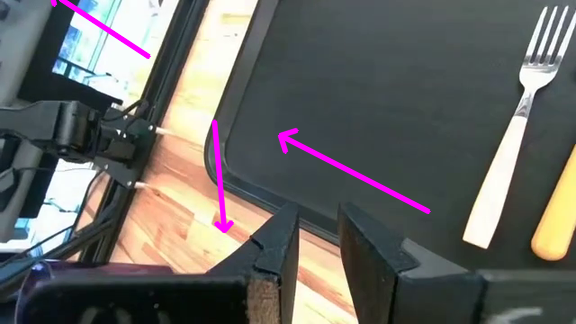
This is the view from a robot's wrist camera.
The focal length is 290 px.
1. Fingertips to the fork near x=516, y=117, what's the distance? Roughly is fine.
23 cm in a straight line.
